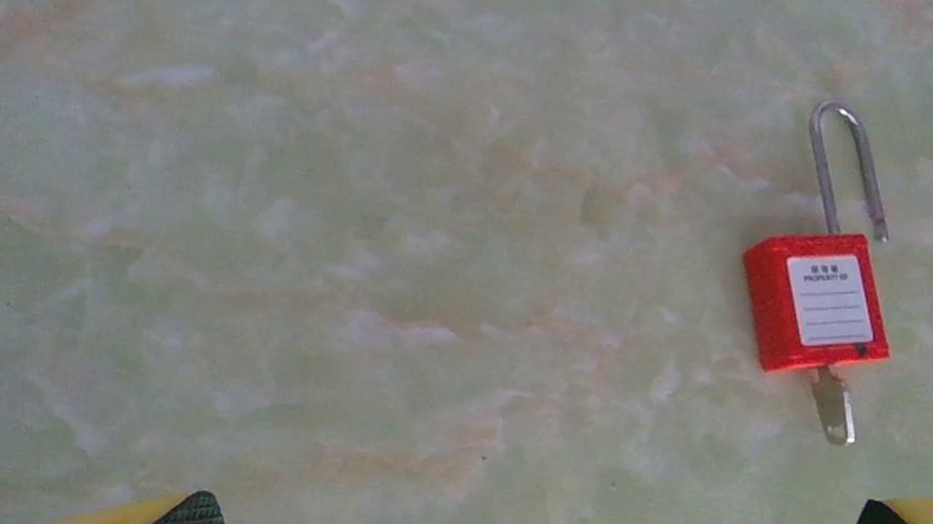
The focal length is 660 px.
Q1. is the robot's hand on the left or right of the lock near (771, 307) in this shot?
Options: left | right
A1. left

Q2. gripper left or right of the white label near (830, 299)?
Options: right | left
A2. left

